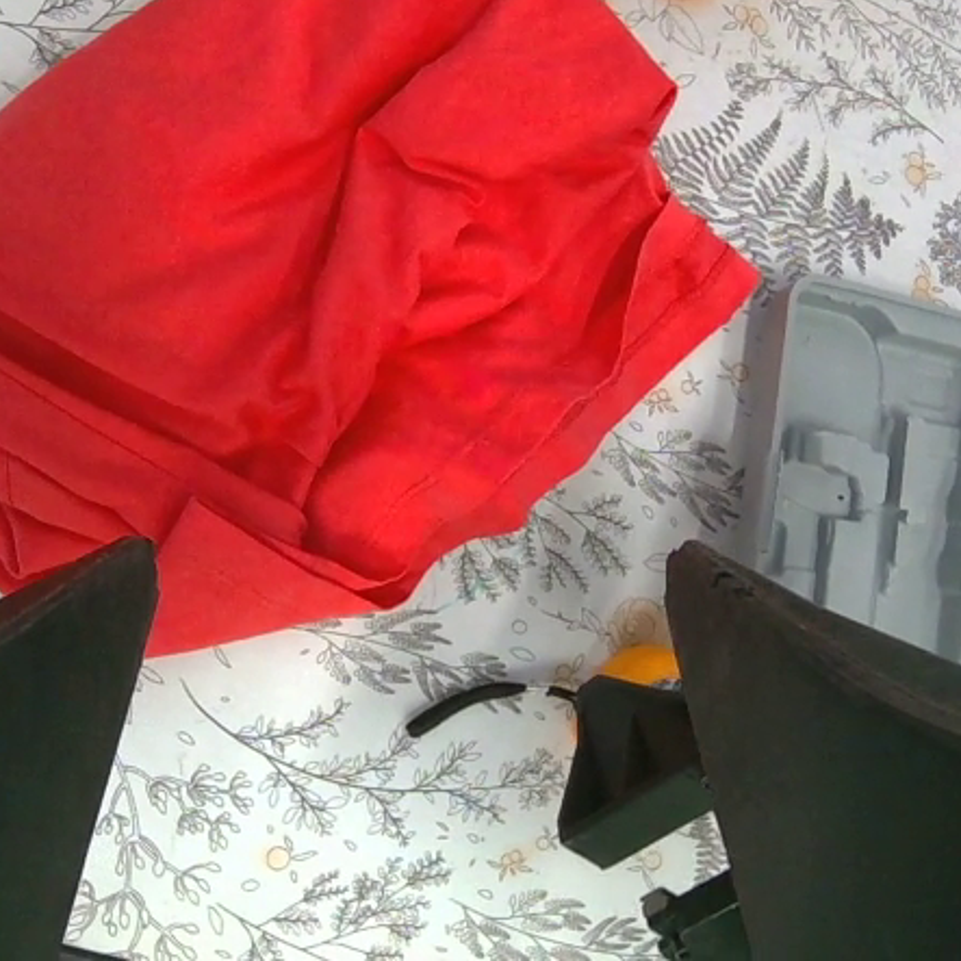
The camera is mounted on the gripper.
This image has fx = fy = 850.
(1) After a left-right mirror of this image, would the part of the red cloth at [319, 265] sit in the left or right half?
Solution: right
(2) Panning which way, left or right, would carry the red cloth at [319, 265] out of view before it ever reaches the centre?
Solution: right
